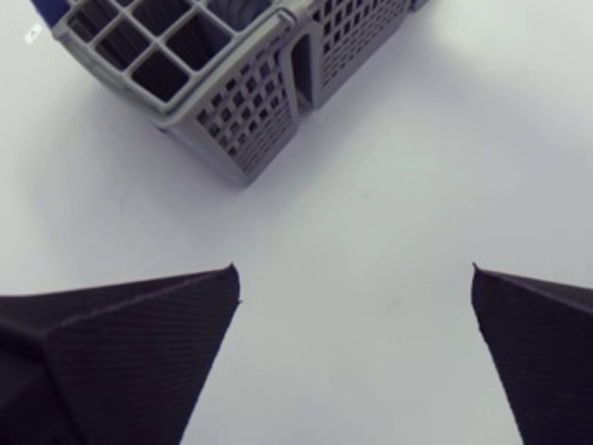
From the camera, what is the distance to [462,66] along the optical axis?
8.77 inches

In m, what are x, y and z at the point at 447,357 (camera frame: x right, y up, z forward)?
(0.085, -0.081, 0.207)

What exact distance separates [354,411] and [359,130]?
16.6 cm

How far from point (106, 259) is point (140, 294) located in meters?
0.180

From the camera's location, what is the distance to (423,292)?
0.212 metres

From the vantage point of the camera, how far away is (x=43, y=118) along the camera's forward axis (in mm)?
242

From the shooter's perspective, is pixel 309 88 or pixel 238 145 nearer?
pixel 238 145

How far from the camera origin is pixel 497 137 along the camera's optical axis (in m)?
0.217

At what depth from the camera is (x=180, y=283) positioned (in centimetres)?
8.4

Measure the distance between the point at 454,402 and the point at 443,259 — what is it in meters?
0.089

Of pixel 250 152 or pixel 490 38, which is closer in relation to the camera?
pixel 250 152

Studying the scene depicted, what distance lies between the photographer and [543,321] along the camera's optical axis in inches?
2.46

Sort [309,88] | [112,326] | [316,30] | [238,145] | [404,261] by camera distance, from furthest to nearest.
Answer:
[404,261] > [309,88] > [238,145] > [316,30] > [112,326]

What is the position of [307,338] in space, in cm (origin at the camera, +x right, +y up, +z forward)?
(0.5, -6.6, 21.4)

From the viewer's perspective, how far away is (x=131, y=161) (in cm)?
23.2

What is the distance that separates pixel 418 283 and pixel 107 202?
0.196m

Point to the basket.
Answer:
(257, 18)

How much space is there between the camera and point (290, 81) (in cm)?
15.9
